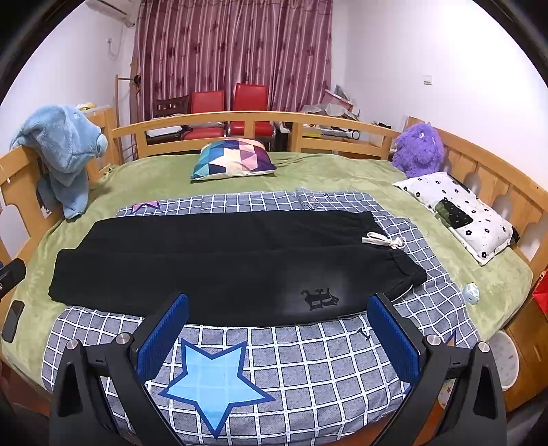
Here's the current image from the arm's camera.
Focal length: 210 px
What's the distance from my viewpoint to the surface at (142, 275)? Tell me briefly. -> Somewhere near 38.5 cm.
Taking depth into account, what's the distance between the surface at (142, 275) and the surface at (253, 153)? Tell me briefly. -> Best guess: 70.6 cm.
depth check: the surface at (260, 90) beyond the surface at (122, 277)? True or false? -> True.
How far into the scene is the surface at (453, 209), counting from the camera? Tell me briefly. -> Maybe 69.8 cm.
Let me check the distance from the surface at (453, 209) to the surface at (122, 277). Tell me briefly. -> Looks like 119.5 cm.
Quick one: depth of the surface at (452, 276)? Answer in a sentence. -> It's 45.8 cm away.
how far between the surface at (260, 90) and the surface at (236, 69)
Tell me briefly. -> Roughly 39.7 cm in a straight line.
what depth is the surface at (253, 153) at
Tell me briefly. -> 89.6 cm or so.
